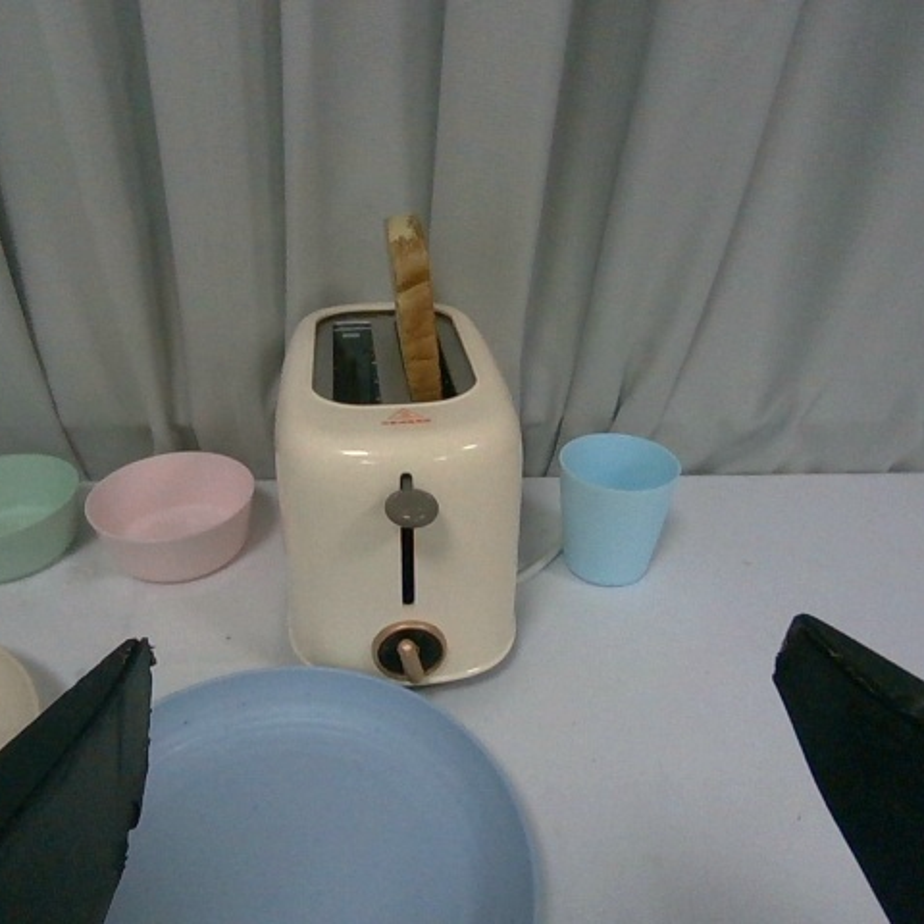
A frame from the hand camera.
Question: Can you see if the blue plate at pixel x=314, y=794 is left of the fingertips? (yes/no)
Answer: yes

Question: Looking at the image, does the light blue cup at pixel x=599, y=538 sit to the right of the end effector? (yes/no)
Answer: yes

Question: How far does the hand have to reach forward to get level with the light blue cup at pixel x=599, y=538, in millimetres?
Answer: 328 millimetres

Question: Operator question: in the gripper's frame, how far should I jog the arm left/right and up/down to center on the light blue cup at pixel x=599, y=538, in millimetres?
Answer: right by 136 millimetres / down by 213 millimetres

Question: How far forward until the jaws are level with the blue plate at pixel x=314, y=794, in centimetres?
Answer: 16.9 centimetres

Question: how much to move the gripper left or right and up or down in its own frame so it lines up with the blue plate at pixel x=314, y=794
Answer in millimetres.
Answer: left by 37 millimetres / down by 255 millimetres

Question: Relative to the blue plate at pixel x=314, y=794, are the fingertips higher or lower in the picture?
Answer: higher

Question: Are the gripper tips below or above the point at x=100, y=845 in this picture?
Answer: above

